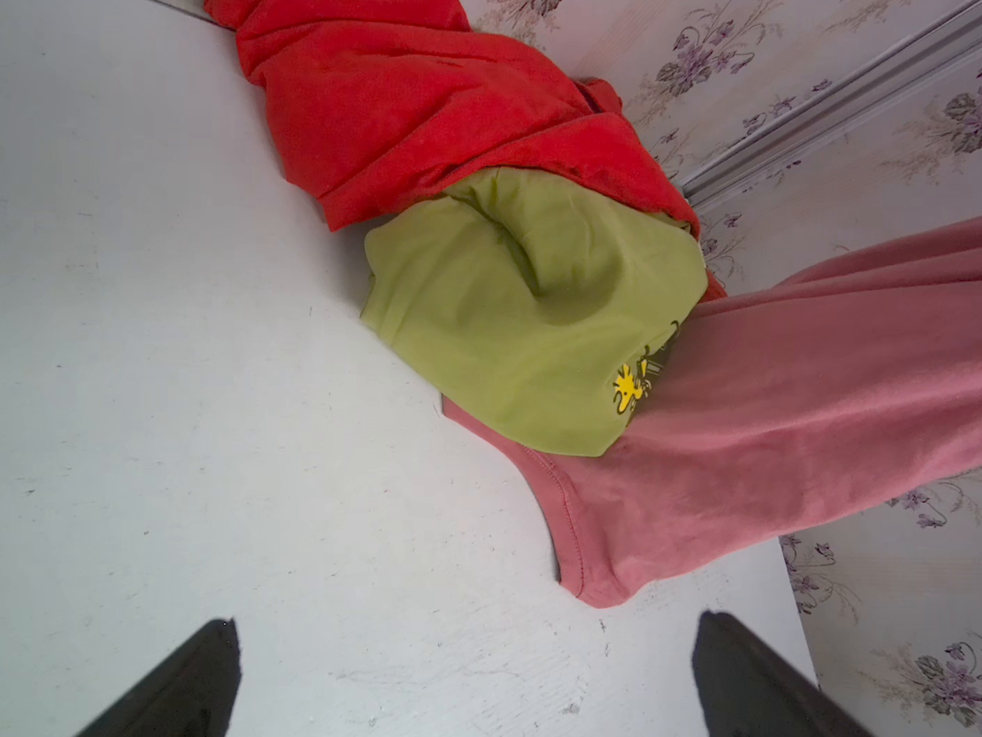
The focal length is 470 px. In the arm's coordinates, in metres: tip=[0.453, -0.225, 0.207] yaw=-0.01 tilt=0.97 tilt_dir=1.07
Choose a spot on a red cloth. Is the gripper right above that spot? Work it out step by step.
Red cloth: at (407, 101)
Where the gripper would land: (256, 592)
Offset right in the picture ≈ 0.030 m
Offset up in the picture ≈ 0.252 m
Picture right, in the arm's axes = (cos(yaw), sin(yaw)) = (cos(-0.01), sin(-0.01)) = (1.000, -0.010)
Picture up, in the arm's axes = (-sin(yaw), cos(yaw)) = (0.010, 1.000)
Move = offset right * picture right + offset up * picture up = 0.030 * (1.000, -0.010) + 0.252 * (0.010, 1.000) = (0.033, 0.252) m
Target = tip + move = (0.453, -0.225) + (0.033, 0.252) = (0.486, 0.027) m
Length of the move = sqrt(0.033^2 + 0.252^2) = 0.254 m
Lined up (within 0.02 m)? 0.254 >= 0.02, so no
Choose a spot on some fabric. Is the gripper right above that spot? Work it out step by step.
Fabric: at (957, 342)
Where the gripper would land: (256, 592)
Offset right in the picture ≈ 0.260 m
Offset up in the picture ≈ 0.106 m
Picture right, in the arm's axes = (cos(yaw), sin(yaw)) = (cos(-0.01), sin(-0.01)) = (1.000, -0.010)
Picture up, in the arm's axes = (-sin(yaw), cos(yaw)) = (0.010, 1.000)
Move = offset right * picture right + offset up * picture up = 0.260 * (1.000, -0.010) + 0.106 * (0.010, 1.000) = (0.261, 0.103) m
Target = tip + move = (0.453, -0.225) + (0.261, 0.103) = (0.714, -0.122) m
Length of the move = sqrt(0.261^2 + 0.103^2) = 0.281 m
Lined up (within 0.02 m)? 0.281 >= 0.02, so no
